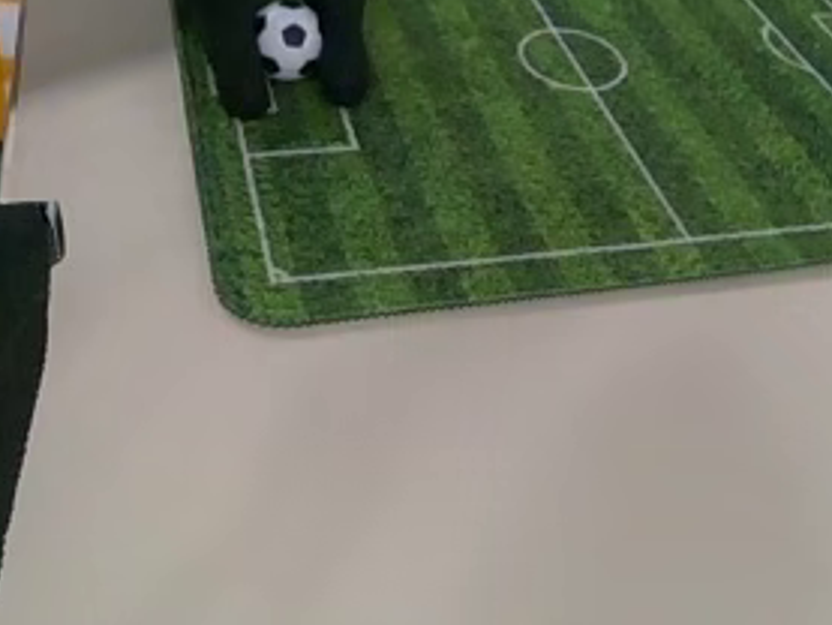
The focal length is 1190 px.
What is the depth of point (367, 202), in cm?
29.6
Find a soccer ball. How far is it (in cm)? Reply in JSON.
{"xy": [286, 25], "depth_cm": 32.9}
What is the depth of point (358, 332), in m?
0.261
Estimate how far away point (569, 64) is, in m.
0.358
